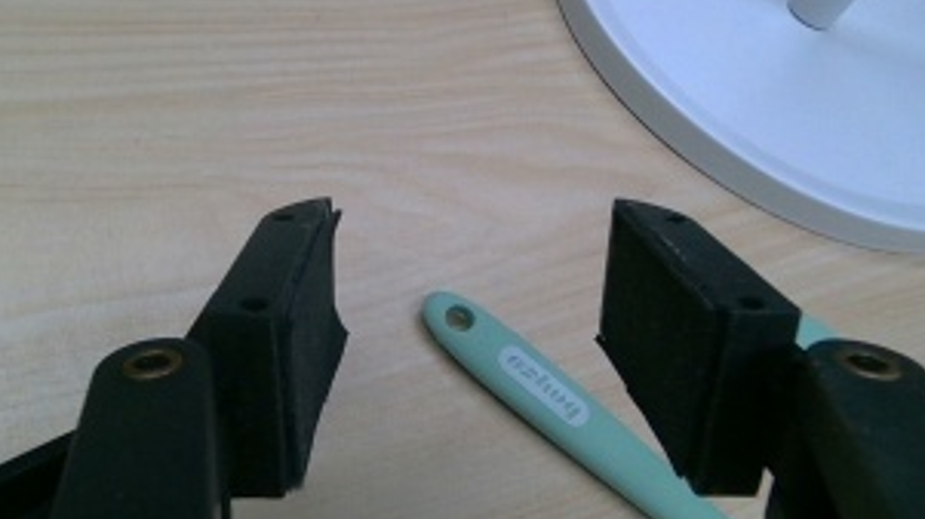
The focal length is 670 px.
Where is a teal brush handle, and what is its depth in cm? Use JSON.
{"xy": [530, 394], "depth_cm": 15.0}
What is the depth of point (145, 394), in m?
0.07
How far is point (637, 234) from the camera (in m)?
0.10
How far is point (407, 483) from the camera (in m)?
0.14
